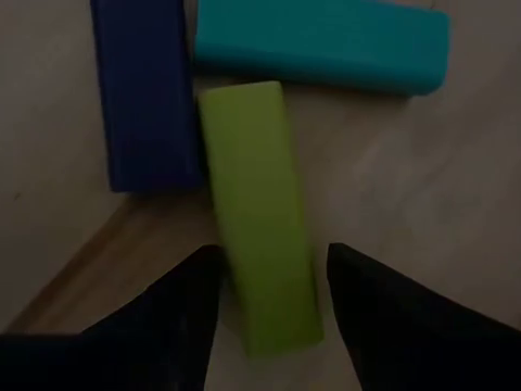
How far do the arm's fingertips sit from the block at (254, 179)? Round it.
3 centimeters.

